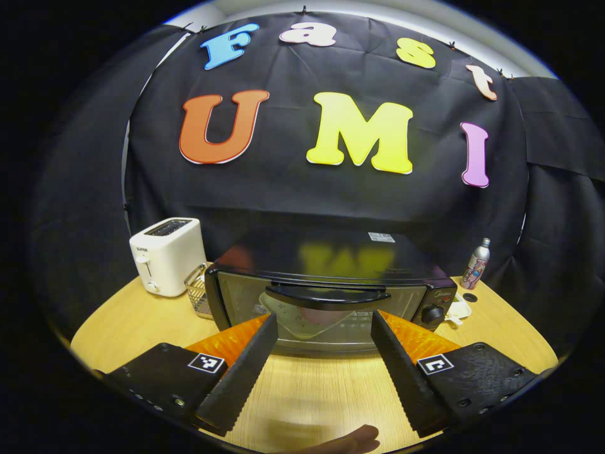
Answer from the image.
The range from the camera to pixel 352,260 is 261mm.
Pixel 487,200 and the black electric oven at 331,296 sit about 808mm from each other.
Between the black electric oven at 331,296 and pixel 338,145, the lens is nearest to the black electric oven at 331,296.
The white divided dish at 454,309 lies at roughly 341mm from the camera.
